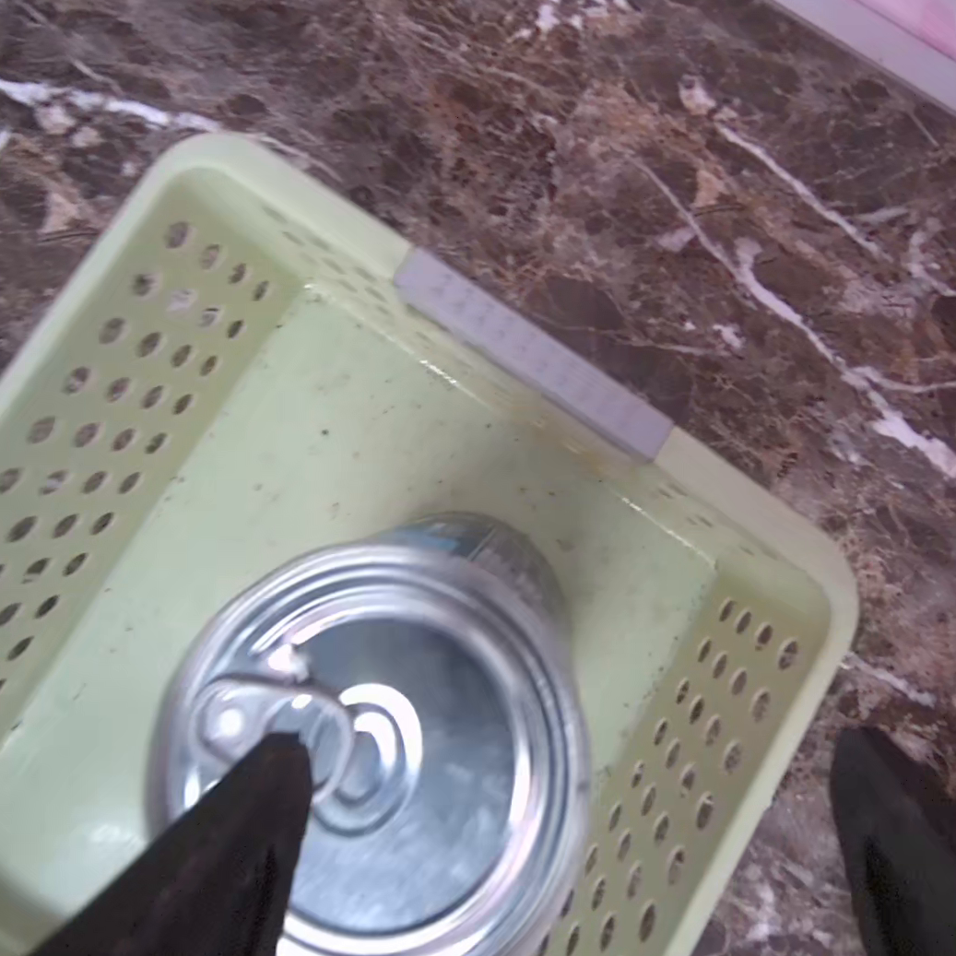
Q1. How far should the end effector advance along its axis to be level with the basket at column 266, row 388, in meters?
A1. Around 0.151 meters

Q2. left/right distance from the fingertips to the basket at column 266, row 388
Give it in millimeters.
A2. Left 114 millimeters

